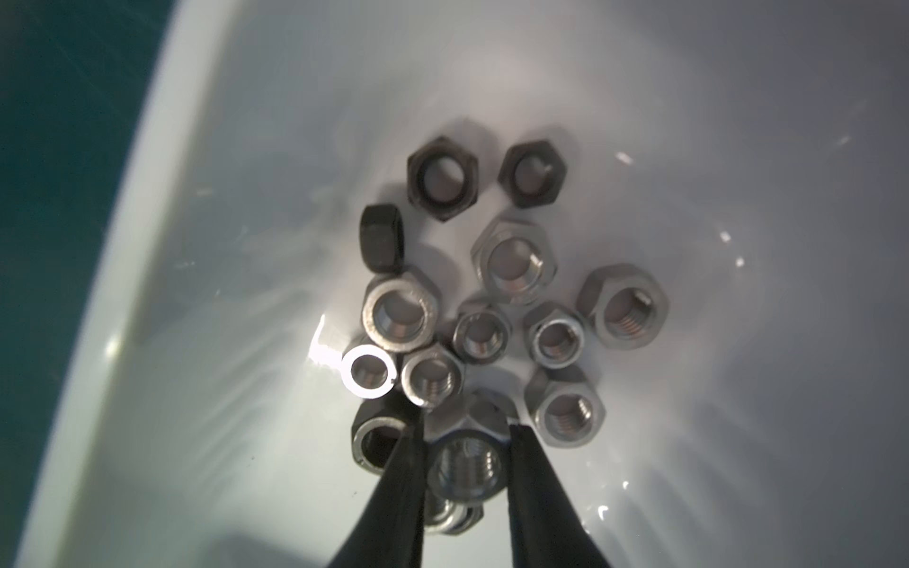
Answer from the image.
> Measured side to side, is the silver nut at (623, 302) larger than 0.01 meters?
yes
